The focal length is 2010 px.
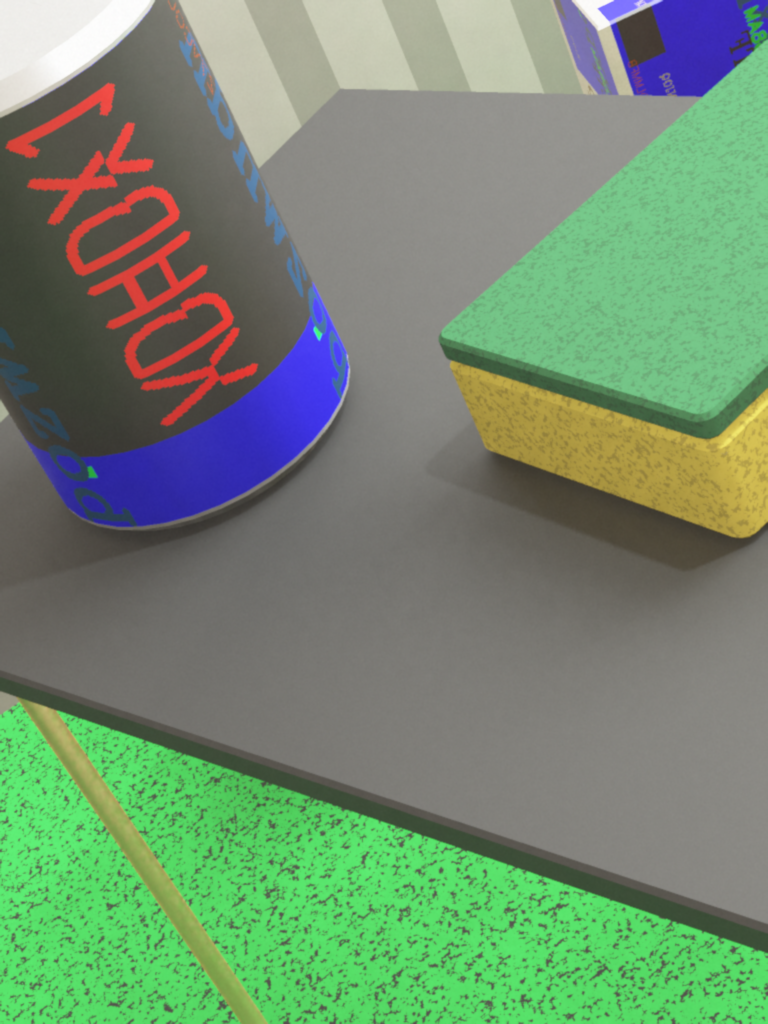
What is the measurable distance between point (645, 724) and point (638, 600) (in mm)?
32

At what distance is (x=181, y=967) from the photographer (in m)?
0.700

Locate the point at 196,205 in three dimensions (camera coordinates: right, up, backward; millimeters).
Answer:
(-38, 62, -405)

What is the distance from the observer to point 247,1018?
22.34 inches

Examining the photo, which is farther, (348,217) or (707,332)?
(348,217)

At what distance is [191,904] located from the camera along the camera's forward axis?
0.721 meters

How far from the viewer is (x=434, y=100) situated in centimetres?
55.4

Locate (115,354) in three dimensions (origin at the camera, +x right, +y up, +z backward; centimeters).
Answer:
(-5.5, 3.2, -41.0)

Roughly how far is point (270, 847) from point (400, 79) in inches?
14.18

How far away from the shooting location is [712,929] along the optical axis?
31.6cm

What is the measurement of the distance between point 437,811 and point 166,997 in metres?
0.371

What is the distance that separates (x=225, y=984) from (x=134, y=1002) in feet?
0.488

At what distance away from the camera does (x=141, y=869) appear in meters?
0.528

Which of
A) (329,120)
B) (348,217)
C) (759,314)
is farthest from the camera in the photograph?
(329,120)

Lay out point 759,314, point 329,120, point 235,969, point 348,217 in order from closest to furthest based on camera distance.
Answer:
point 759,314
point 348,217
point 329,120
point 235,969

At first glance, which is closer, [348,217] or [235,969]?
[348,217]

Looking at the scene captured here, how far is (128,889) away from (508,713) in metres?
0.408

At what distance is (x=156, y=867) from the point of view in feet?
1.739

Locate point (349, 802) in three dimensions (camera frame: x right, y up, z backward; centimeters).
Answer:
(-0.6, -5.3, -36.5)

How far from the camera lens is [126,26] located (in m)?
0.385

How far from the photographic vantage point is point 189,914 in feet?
1.780

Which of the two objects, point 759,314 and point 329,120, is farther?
point 329,120

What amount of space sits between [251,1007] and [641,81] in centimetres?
31.7
